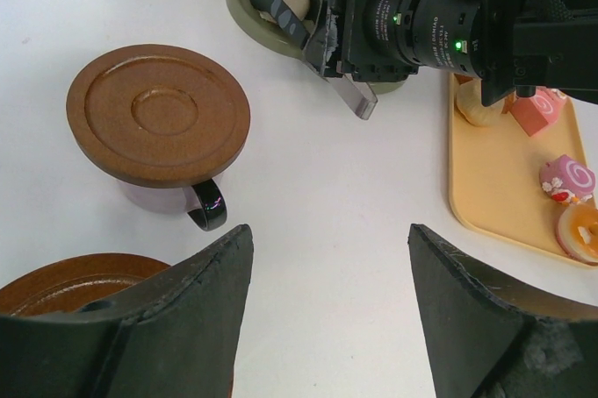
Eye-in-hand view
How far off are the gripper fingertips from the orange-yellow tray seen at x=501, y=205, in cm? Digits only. 35.9
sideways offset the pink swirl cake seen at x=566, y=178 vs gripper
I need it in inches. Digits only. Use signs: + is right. 11.3
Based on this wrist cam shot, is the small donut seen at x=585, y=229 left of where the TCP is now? Nope.
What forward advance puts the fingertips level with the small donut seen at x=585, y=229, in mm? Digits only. 157
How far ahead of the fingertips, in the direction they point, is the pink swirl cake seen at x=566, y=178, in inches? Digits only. 8.6
